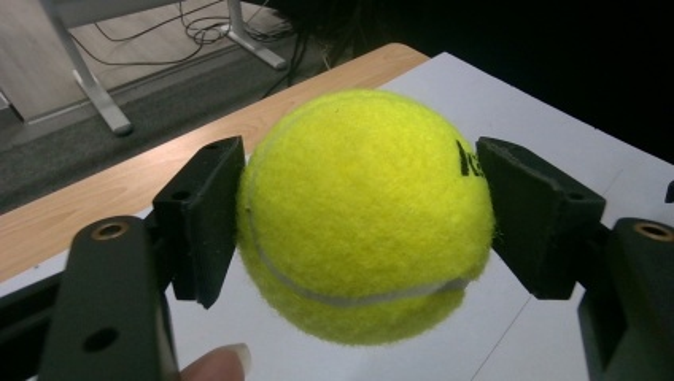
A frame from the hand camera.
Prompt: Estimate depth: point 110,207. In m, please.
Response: Approximately 0.357 m.

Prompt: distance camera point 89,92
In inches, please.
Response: I'd say 58.4 in.

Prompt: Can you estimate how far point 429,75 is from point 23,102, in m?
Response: Looks like 1.749 m.

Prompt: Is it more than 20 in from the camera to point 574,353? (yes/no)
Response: No.

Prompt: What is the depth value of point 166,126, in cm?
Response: About 142.7 cm from the camera.

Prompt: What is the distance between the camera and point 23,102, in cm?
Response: 145.0 cm.

